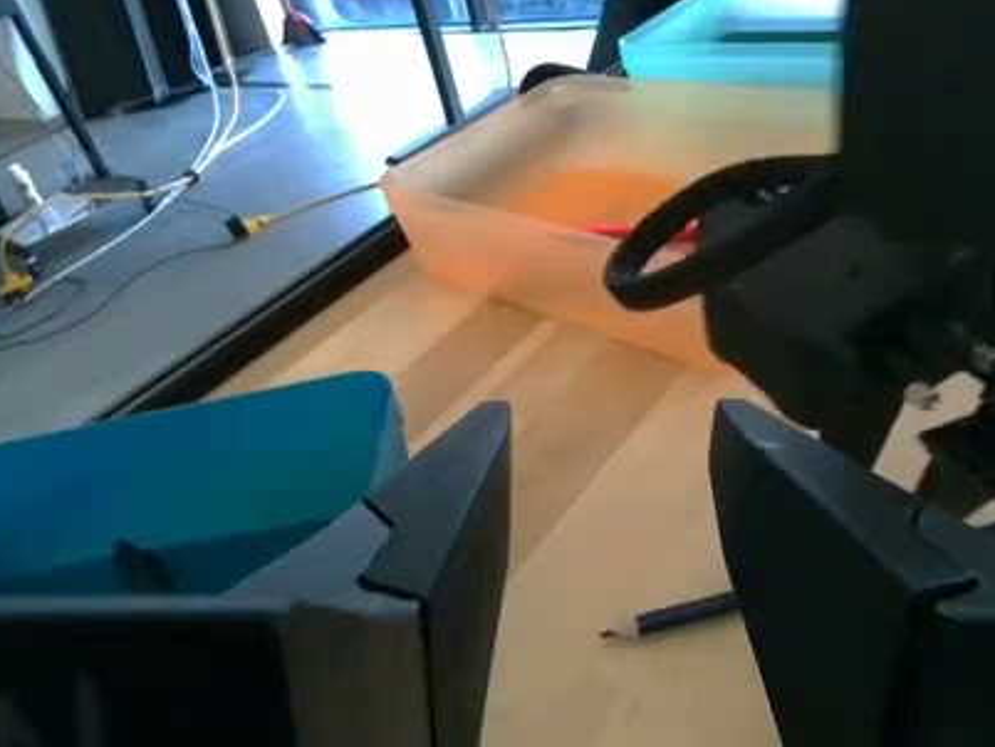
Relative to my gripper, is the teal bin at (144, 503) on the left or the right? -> left
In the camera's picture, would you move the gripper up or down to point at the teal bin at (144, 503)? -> down
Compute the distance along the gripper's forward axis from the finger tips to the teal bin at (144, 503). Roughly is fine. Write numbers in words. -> eight inches
